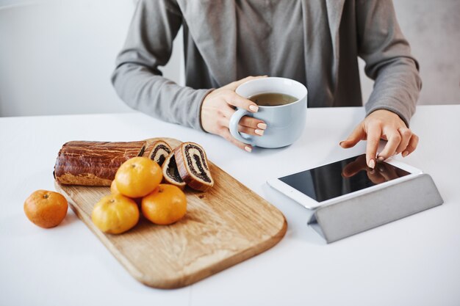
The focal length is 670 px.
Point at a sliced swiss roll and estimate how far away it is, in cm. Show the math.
Pixel: (193, 166)
Endpoints: (182, 143), (204, 190)
Size in pixels = sqrt((204 - 182)^2 + (190 - 143)^2) = 52 px
True size: about 7.3 cm
Depth = focal length * true size / size in pixels = 670 * 7.3 / 52 = 94.1 cm
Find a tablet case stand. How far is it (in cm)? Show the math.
Pixel: (375, 208)
Endpoints: (312, 227), (437, 190)
Size in pixels = sqrt((437 - 312)^2 + (227 - 190)^2) = 130 px
True size: about 16.5 cm
Depth = focal length * true size / size in pixels = 670 * 16.5 / 130 = 85.0 cm
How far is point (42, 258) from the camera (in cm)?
80.8
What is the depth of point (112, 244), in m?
0.805
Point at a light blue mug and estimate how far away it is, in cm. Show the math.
Pixel: (274, 115)
Endpoints: (244, 142), (302, 84)
Size in pixels = sqrt((302 - 244)^2 + (142 - 84)^2) = 82 px
True size: about 12.4 cm
Depth = focal length * true size / size in pixels = 670 * 12.4 / 82 = 101.3 cm
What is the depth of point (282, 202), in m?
0.902
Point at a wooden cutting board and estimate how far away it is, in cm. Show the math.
Pixel: (192, 237)
Endpoints: (98, 235), (285, 226)
Size in pixels = sqrt((285 - 98)^2 + (235 - 226)^2) = 187 px
True size: about 23.0 cm
Depth = focal length * true size / size in pixels = 670 * 23.0 / 187 = 82.4 cm
